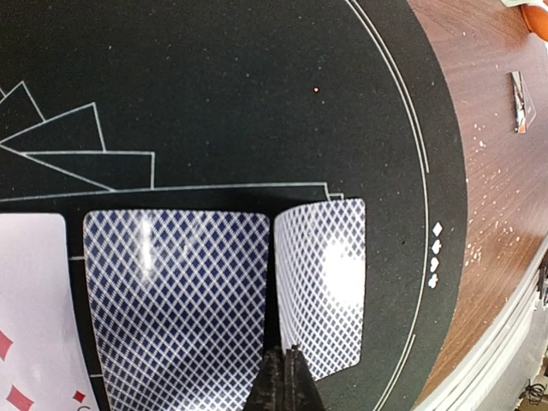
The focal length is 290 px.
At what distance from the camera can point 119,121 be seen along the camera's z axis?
7.7 cm

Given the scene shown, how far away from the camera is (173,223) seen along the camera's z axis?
0.085 metres

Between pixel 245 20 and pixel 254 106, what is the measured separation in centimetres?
3.5

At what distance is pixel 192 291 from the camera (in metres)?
0.089

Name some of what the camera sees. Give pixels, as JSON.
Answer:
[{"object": "face-up white card", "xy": [29, 325]}]

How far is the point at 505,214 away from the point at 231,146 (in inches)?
10.06

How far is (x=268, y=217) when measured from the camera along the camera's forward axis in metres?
0.101

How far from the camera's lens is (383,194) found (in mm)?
129

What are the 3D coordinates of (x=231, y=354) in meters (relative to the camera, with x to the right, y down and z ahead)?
(-0.019, 0.053, 0.098)

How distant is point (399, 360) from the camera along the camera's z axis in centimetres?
15.2

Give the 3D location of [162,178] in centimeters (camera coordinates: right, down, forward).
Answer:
(-3.8, -1.1, 8.6)

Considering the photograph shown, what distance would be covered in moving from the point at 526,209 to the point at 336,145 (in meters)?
0.291

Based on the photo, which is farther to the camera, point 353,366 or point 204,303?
point 353,366

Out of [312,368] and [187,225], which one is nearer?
[187,225]

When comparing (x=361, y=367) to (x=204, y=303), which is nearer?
(x=204, y=303)

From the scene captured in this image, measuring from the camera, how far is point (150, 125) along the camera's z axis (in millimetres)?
82

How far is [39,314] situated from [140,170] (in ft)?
0.194

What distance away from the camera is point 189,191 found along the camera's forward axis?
9.0 cm
